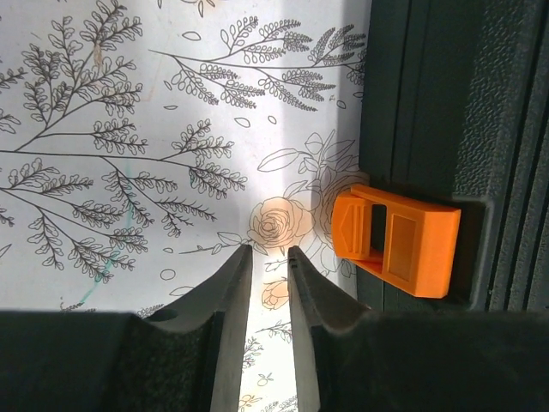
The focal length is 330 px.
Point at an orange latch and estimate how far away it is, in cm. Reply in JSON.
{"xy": [414, 262], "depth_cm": 12.4}
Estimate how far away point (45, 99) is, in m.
0.113
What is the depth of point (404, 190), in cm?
13.5
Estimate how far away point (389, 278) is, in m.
0.141
